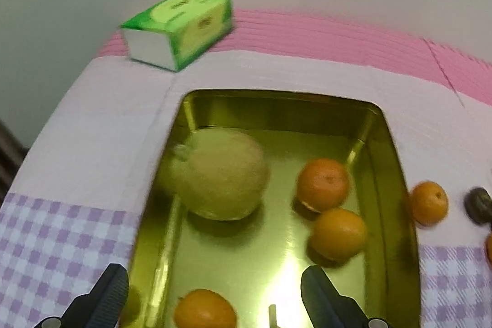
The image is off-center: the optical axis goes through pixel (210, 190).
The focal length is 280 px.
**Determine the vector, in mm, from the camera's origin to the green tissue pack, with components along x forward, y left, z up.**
(291, 45, 193)

